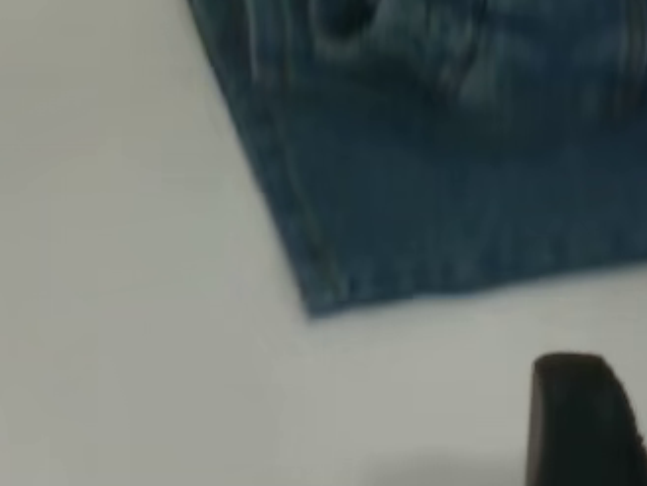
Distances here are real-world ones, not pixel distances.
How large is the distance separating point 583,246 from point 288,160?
138 millimetres

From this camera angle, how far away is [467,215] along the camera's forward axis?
529 mm

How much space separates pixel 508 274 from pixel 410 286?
0.143 ft

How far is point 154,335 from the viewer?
550 mm

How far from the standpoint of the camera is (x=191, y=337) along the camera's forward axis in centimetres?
54.7

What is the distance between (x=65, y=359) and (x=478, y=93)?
221mm

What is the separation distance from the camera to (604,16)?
20.00 inches

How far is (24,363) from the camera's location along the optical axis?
55.5 cm

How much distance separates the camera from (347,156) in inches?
21.41

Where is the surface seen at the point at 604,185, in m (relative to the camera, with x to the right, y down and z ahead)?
(0.123, -0.025, 0.521)

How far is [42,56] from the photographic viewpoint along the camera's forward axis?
58.6cm

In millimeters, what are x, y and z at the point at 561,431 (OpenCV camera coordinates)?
(21, 17, 108)

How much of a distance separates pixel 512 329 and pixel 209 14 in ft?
0.678

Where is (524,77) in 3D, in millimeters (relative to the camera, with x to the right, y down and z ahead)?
(88, -73, 523)

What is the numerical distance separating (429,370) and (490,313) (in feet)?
0.121

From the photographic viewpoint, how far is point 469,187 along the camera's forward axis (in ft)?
1.739

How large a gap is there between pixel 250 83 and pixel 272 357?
12.8cm

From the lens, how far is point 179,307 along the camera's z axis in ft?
1.807
